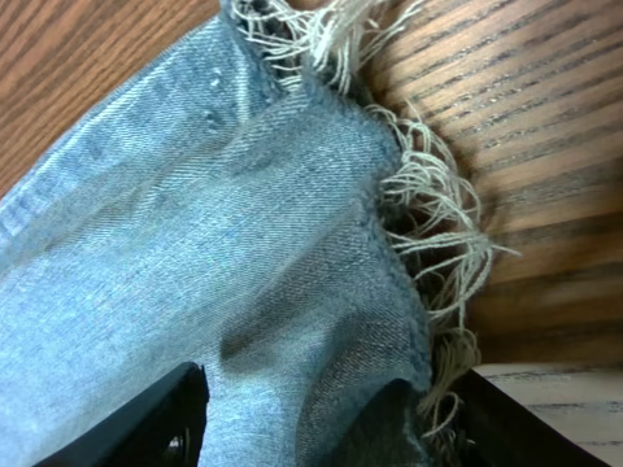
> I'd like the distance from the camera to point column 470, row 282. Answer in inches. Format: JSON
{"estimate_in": 3.6}
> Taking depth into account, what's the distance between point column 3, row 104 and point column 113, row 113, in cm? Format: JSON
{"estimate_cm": 7.9}
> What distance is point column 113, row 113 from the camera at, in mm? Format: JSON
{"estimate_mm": 118}
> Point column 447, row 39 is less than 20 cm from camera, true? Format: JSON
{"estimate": true}
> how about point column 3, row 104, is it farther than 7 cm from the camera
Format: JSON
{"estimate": true}
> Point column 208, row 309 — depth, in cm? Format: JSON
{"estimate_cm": 13.2}
